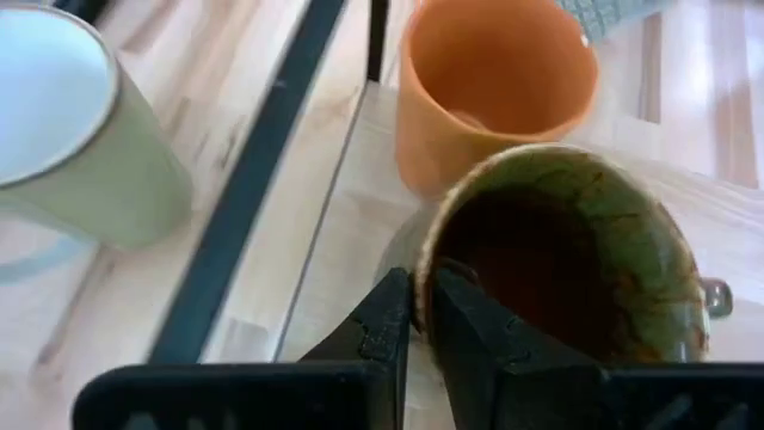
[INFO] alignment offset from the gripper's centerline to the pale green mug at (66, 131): Left 140 mm / up 35 mm.
